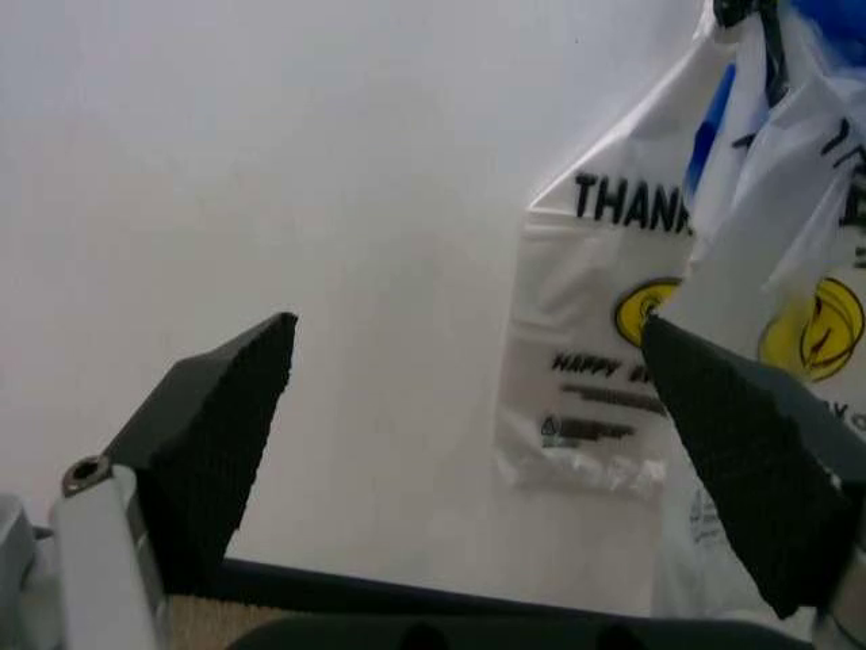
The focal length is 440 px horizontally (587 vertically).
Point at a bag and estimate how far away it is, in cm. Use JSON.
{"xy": [605, 237], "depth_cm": 42.6}
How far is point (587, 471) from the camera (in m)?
0.51
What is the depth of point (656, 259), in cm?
43.5
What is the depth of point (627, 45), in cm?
40.7
